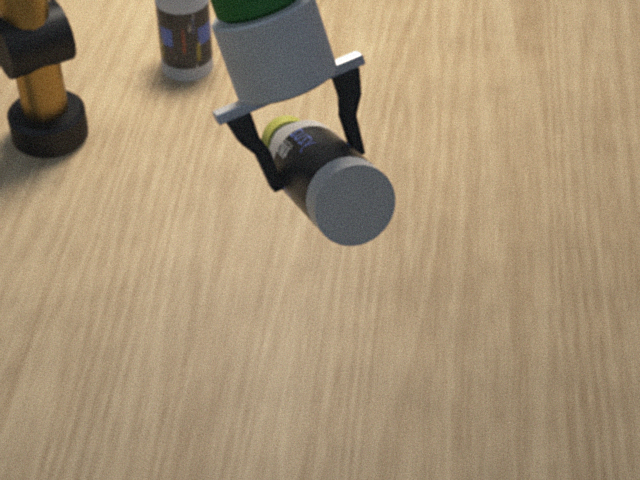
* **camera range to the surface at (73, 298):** 104.1 cm.
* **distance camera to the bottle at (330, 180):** 62.7 cm.
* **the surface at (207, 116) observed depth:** 122.3 cm.
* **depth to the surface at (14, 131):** 116.2 cm.
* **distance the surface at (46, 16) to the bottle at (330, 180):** 56.2 cm.
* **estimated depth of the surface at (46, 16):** 110.0 cm.
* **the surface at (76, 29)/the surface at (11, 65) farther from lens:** The surface at (76, 29).
